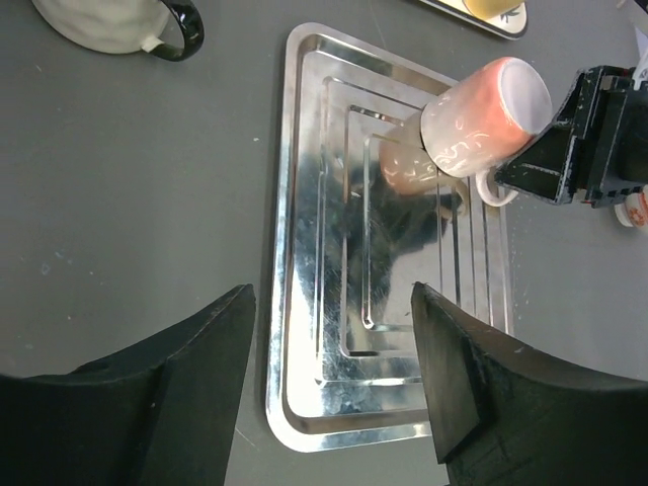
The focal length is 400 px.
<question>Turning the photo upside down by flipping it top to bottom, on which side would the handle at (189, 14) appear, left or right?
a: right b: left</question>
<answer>b: left</answer>
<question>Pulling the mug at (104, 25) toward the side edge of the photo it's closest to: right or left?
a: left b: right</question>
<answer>a: left</answer>
